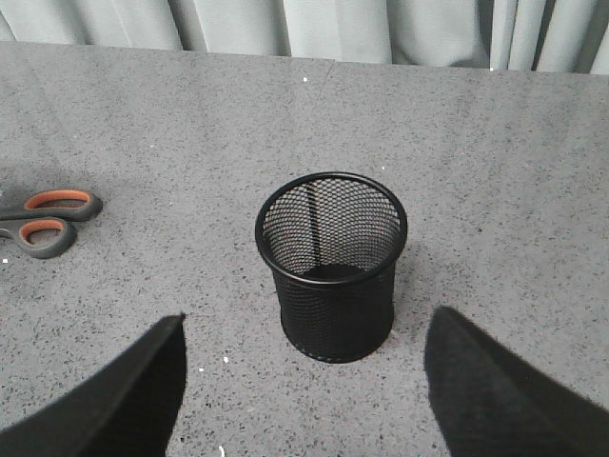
lateral offset of the scissors @ 39,214 from the gripper fingers? 236 millimeters left, more or less.
the depth at the scissors @ 39,214? 419 millimeters, roughly.
